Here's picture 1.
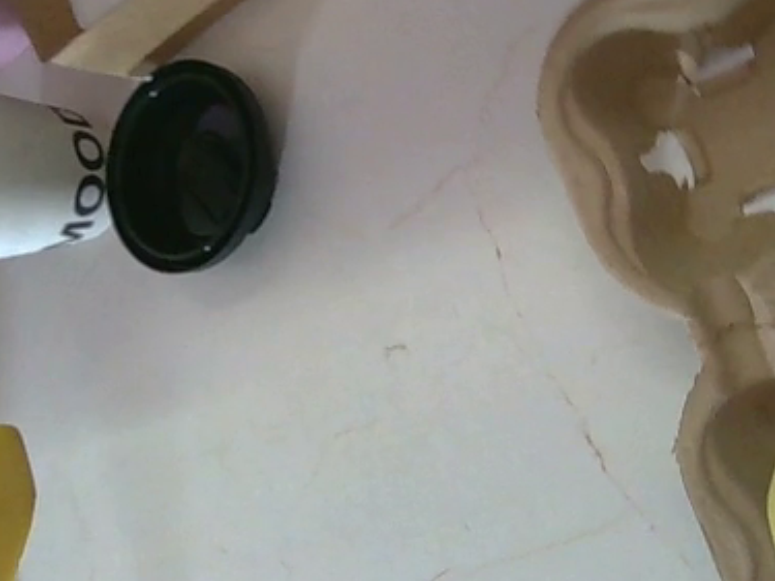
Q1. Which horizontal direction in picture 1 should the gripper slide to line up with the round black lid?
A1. left

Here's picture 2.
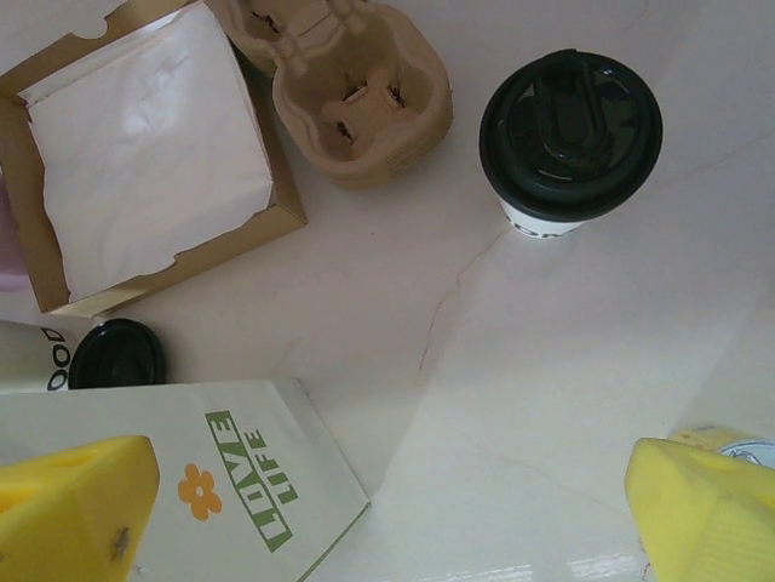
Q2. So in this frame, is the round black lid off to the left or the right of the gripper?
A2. right

